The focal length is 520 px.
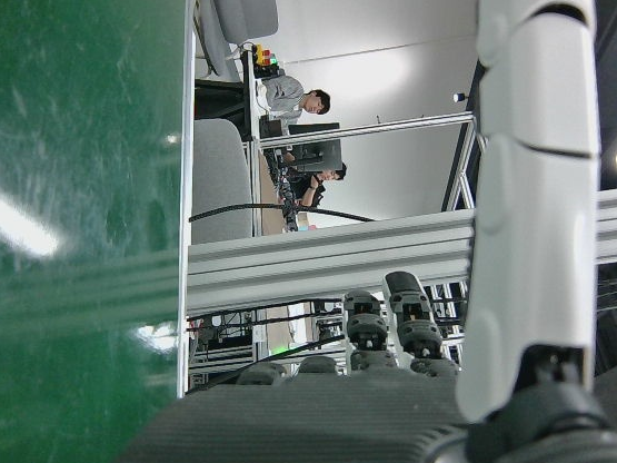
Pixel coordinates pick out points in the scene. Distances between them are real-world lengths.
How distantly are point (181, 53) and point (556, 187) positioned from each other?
16.32 inches

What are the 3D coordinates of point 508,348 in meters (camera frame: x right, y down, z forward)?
(0.024, 0.014, 0.061)

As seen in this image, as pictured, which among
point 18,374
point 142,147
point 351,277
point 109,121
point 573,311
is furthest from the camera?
point 351,277

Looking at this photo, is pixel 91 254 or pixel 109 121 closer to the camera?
pixel 91 254

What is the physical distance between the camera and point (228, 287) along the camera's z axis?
470mm

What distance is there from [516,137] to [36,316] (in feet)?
0.53

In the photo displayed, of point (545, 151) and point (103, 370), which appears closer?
point (545, 151)

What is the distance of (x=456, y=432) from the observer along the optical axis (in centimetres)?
7.5

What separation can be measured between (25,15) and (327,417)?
0.18 m

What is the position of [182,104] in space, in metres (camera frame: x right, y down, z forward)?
(-0.100, -0.102, 0.415)

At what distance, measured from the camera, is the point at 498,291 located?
0.06 metres

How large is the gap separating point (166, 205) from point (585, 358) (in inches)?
11.91

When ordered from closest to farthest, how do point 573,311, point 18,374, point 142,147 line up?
1. point 573,311
2. point 18,374
3. point 142,147

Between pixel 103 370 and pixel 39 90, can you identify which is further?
pixel 103 370

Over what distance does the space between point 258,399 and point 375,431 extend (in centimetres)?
2.2

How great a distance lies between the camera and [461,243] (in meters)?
0.47

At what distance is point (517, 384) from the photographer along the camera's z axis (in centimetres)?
6.1

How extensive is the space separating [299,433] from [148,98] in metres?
0.28

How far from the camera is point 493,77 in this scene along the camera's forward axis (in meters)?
0.07

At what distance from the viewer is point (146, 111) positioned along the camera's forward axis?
312 mm

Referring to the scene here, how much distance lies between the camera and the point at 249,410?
0.281 ft

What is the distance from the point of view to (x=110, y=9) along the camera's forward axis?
27.0 centimetres

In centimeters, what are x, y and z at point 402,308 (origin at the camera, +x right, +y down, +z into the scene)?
(4.3, 3.5, 23.1)
